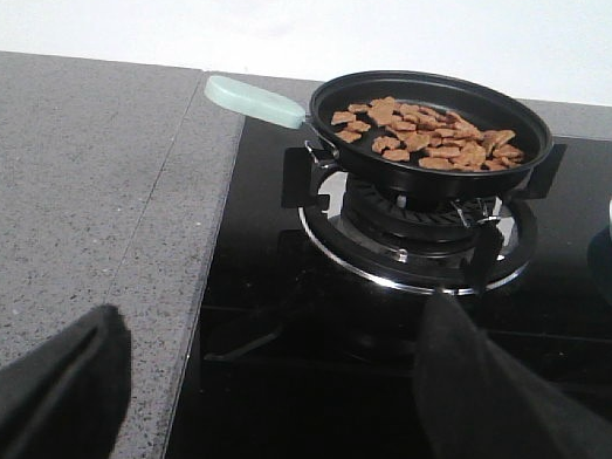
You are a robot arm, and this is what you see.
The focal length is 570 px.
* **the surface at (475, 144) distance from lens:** 16.0 in
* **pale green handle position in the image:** (254, 100)
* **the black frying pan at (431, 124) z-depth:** 16.6 in
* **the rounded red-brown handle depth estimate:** no rounded red-brown handle visible
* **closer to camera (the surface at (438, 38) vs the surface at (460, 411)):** the surface at (460, 411)
